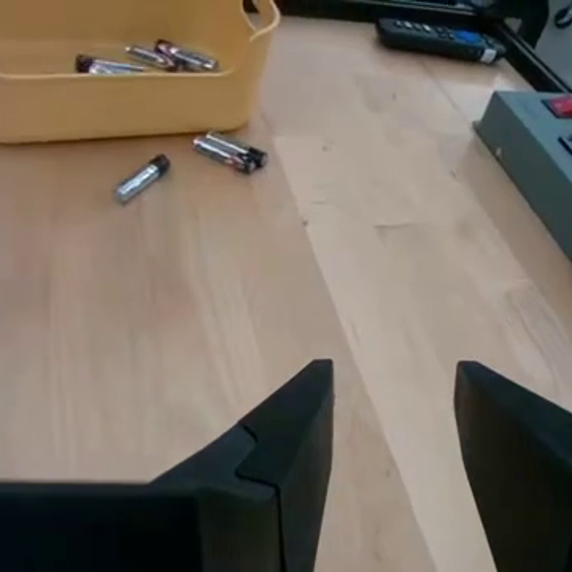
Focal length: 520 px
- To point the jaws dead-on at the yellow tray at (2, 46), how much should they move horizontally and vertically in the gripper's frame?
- left: 254mm, up: 89mm
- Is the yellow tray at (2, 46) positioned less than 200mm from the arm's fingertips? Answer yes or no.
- no
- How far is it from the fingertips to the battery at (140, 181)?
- 253mm
